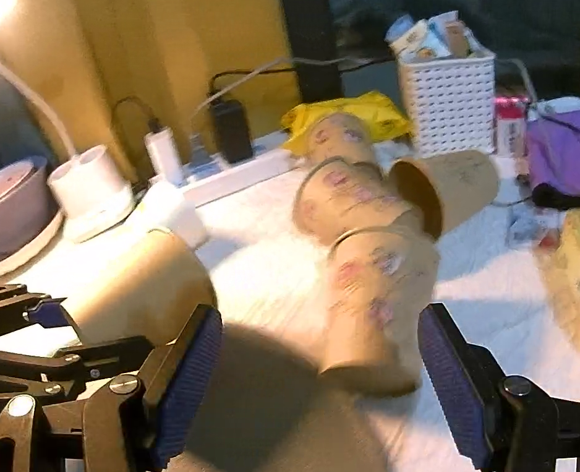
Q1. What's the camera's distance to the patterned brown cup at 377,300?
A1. Roughly 0.193 m

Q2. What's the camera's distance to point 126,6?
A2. Roughly 0.359 m

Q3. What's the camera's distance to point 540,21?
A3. Roughly 0.574 m

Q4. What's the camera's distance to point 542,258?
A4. Roughly 0.253 m

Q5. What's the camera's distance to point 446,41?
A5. Roughly 0.352 m

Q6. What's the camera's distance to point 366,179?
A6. Roughly 0.293 m

